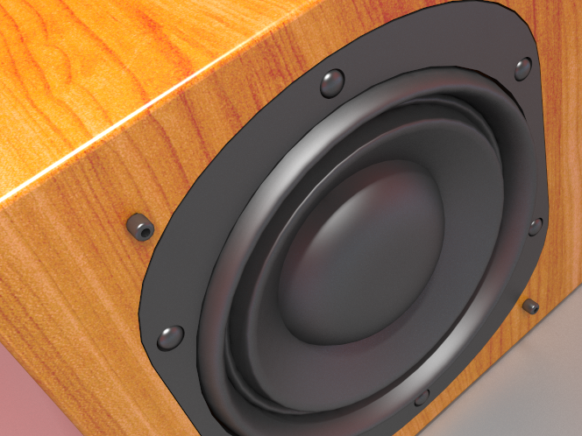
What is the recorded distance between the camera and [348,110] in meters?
0.36

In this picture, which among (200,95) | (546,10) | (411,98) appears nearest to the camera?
(200,95)

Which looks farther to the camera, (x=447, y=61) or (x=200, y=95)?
(x=447, y=61)

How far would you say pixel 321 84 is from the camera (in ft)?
1.15

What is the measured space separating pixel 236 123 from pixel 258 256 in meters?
0.08

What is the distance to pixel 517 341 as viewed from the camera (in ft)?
1.97

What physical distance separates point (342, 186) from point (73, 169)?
165mm

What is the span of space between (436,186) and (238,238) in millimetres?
153

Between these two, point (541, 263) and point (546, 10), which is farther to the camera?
point (541, 263)

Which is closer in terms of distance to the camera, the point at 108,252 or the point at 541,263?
the point at 108,252

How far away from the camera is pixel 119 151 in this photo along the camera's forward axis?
1.00 feet

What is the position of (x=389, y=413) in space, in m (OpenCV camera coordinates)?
(0.06, 0.13, 0.51)

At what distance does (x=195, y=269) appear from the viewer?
0.36 meters

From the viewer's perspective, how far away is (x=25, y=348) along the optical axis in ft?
1.06

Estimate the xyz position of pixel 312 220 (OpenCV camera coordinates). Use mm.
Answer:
(11, 1, 415)

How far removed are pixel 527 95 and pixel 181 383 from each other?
0.25 meters

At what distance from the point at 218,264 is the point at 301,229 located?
66 mm

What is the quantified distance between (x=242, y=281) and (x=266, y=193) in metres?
0.06

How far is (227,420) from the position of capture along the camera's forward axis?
0.42m

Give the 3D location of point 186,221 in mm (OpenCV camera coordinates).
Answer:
(-46, 1, 341)

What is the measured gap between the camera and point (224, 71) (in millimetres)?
315

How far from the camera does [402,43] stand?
368 millimetres

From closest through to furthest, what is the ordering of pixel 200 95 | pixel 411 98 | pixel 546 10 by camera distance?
pixel 200 95 → pixel 411 98 → pixel 546 10
